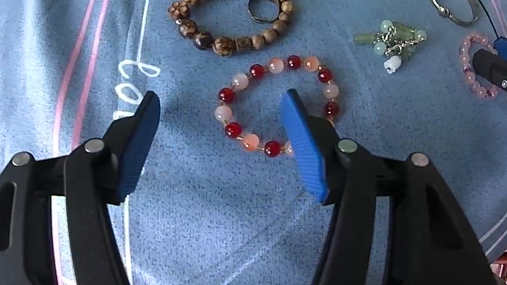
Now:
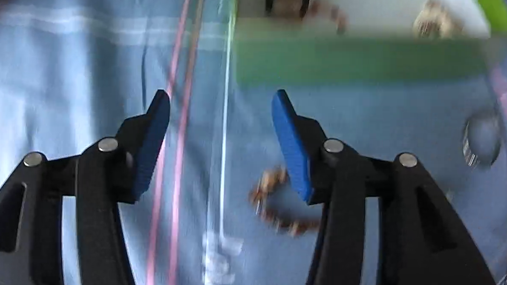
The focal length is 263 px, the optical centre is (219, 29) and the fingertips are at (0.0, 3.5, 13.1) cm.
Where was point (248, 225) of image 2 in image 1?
[168, 47]
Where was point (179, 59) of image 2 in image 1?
out of view
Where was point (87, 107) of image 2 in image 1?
out of view
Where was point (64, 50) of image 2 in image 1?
out of view
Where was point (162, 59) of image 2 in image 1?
out of view
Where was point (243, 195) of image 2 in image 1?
[164, 14]
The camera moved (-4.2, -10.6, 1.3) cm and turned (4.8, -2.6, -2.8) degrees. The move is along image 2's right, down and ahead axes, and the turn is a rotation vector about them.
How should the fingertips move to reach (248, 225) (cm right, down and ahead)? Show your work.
In image 1: (168, 47)
Lens distortion: too large to triangulate
Depth ~ 13.4 cm
Right of the camera ~ 1.9 cm
Down from the camera ~ 12.7 cm
Offset = (right, down, depth) - fingertips = (1.9, 12.7, 13.4) - (0.0, 3.5, 13.1) = (1.9, 9.2, 0.3) cm
Between the fingers? no
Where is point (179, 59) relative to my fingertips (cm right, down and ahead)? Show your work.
In image 1: out of view, so can't triangulate
Depth ~ 22.1 cm
Right of the camera = (x - centre x) * depth / focal length = (179 - 219) * 22.1 / 263 = -3.4 cm
Down from the camera = (y - centre y) * depth / focal length = (59 - 29) * 22.1 / 263 = 2.5 cm
Offset = (right, down, depth) - fingertips = (-3.4, 2.5, 22.1) - (0.0, 3.5, 13.1) = (-3.4, -1.0, 9.0) cm
Between the fingers? no
